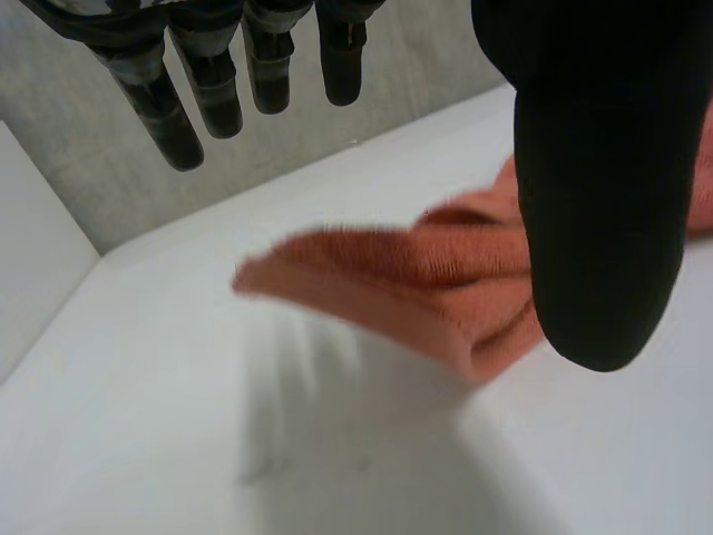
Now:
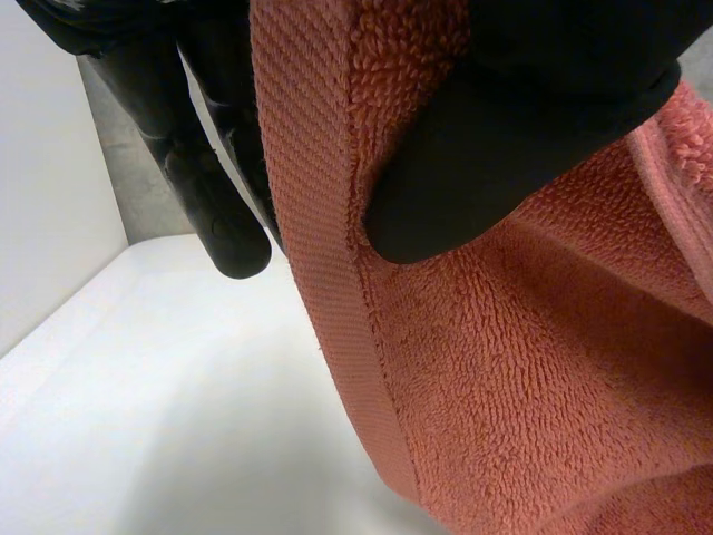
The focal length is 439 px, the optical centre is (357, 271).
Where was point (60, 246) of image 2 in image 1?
[34, 271]
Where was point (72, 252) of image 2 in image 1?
[48, 274]
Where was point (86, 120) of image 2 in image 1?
[18, 154]
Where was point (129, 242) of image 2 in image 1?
[100, 254]
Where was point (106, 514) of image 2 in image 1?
[118, 437]
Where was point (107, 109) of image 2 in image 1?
[34, 138]
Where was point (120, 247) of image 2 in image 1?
[93, 261]
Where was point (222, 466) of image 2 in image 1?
[201, 380]
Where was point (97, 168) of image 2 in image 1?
[45, 195]
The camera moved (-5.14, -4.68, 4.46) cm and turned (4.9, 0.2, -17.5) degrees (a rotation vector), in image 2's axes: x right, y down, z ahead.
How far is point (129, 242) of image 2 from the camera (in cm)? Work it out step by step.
Match in image 1: (100, 254)
Lens distortion: small
With the camera's turn undone = (100, 254) rotated by (-4.9, -0.2, 17.5) degrees = (111, 215)
Shift in y = 215 - 242 = -27 px
Pixels from centre = 215 - 271 = -56 px
Depth = (focal length * move down - pixels from centre * move ahead) / shift = (439 * (-4.68) - (-56) * 4.46) / (-27) = (-2054.52 - (-249.76)) / (-27) = -1804.76 / (-27) = 66.8 cm
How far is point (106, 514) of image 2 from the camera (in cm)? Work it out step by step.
Match in image 1: (118, 437)
Lens distortion: small
With the camera's turn undone = (118, 437) rotated by (-4.9, -0.2, 17.5) degrees = (63, 397)
Shift in y = 397 - 514 = -117 px
Pixels from centre = 397 - 271 = 126 px
Depth = (focal length * move down - pixels from centre * move ahead) / shift = (439 * (-4.68) - 126 * 4.46) / (-117) = (-2054.52 - 561.96) / (-117) = -2616.48 / (-117) = 22.4 cm
